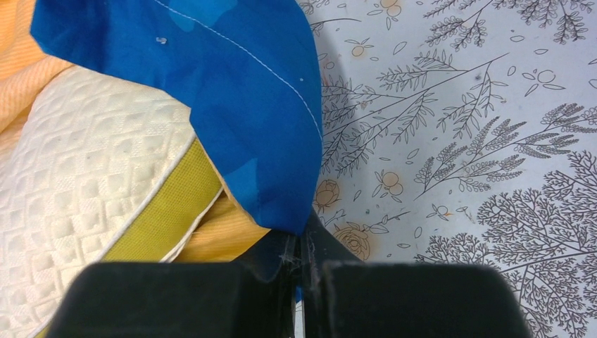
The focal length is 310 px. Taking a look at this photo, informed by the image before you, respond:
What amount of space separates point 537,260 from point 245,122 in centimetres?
16.9

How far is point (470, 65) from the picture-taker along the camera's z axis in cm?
18.9

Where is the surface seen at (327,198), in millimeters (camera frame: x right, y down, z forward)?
(17, 20, 212)

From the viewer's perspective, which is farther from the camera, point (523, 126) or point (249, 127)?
point (523, 126)

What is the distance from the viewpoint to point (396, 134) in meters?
0.200

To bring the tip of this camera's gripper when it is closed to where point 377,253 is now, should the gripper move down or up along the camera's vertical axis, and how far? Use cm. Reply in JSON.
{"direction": "down", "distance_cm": 3.5}

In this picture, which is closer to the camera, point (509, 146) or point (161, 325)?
point (161, 325)

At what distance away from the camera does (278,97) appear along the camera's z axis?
12.9 centimetres

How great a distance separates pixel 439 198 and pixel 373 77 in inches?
3.67

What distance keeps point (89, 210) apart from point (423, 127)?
0.618 feet

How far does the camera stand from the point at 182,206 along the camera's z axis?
13.0 centimetres

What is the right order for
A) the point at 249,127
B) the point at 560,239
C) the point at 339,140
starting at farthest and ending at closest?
1. the point at 339,140
2. the point at 560,239
3. the point at 249,127

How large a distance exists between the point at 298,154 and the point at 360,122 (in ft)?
0.329

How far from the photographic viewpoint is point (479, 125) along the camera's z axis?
0.182 metres

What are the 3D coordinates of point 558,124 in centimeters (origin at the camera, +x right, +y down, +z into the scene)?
(14.2, -2.5, 16.7)

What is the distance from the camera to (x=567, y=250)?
157 millimetres

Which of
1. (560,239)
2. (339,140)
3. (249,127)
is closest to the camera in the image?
(249,127)

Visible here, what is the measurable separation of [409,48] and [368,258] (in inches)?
5.60

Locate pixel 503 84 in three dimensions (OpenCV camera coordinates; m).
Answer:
(0.120, -0.051, 0.180)

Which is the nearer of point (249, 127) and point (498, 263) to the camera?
point (249, 127)

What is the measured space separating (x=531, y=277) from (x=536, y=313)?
0.019 m

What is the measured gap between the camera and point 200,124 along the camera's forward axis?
131mm

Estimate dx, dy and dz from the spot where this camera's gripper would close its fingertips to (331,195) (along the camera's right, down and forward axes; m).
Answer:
(0.021, -0.001, 0.062)

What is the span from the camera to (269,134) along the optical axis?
0.406 ft

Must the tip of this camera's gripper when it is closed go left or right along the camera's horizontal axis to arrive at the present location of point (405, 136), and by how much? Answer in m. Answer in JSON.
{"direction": "right", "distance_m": 0.068}

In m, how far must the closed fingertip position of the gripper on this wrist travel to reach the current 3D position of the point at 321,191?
0.066

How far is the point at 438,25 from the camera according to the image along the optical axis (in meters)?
0.200
